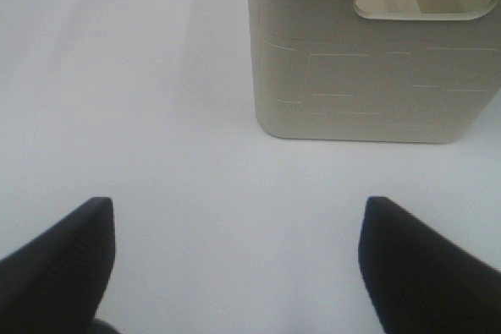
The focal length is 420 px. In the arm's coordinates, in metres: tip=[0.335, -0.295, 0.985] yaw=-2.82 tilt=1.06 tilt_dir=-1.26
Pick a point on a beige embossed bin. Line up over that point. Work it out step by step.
Beige embossed bin: at (347, 81)
Going straight down, the gripper lands: below the picture
Offset right in the picture ≈ 0.100 m
Offset up in the picture ≈ 0.195 m
Picture right, in the arm's axes = (cos(yaw), sin(yaw)) = (cos(-2.82), sin(-2.82)) = (-0.949, -0.316)
Picture up, in the arm's axes = (-sin(yaw), cos(yaw)) = (0.316, -0.949)
Move = offset right · picture right + offset up · picture up = 0.100 · (-0.949, -0.316) + 0.195 · (0.316, -0.949) = (-0.033, -0.217) m
Target = tip + move = (0.335, -0.295) + (-0.033, -0.217) = (0.302, -0.512) m
Distance to move = √((-0.033)² + (-0.217)²) = 0.219 m
Lined up to begin with (within 0.02 m)? 0.219 ≥ 0.02, so no
